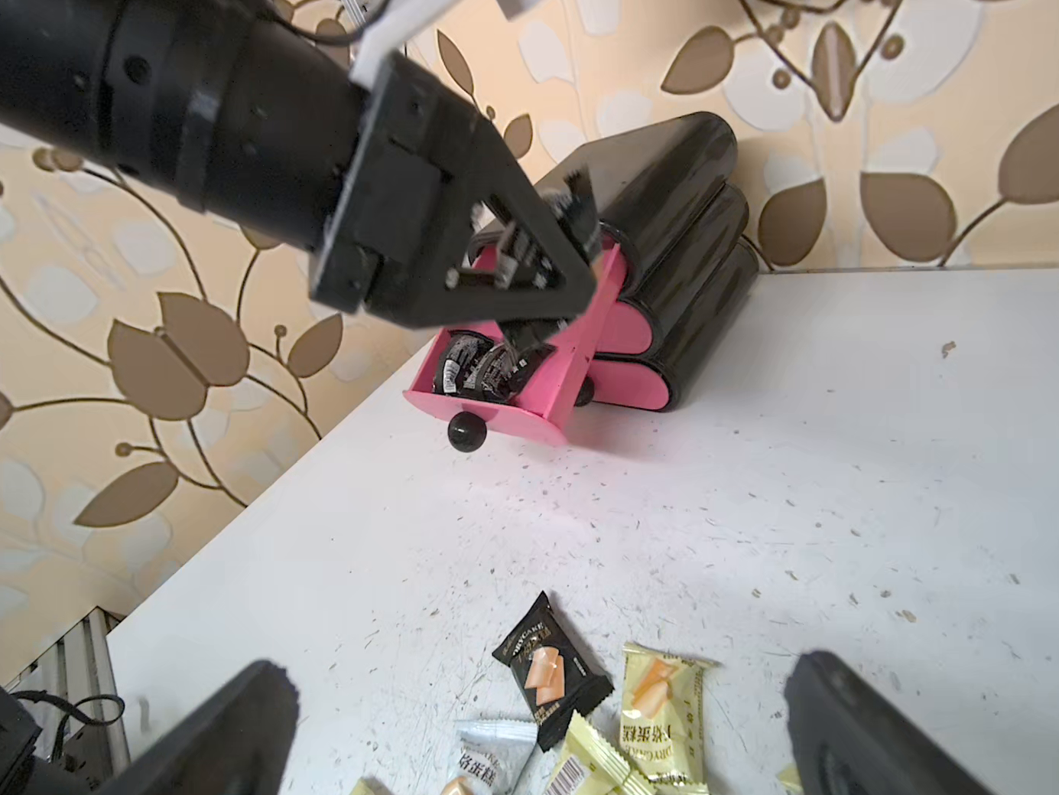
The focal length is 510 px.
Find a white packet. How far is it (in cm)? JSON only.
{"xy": [495, 744], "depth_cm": 31.0}
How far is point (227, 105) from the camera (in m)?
0.143
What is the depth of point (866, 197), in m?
0.498
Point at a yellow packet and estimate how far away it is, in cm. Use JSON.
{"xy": [664, 680], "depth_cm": 28.8}
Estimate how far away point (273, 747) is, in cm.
9.7
